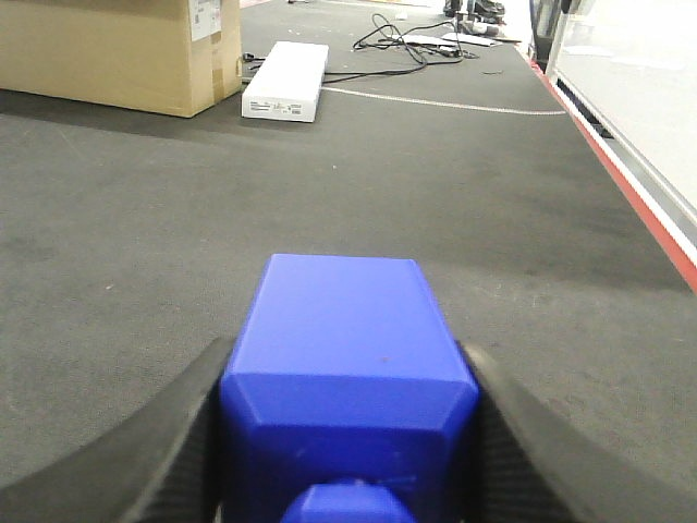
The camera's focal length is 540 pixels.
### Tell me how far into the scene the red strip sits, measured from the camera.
76.9 cm

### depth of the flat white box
111.1 cm

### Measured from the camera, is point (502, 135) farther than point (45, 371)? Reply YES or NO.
YES

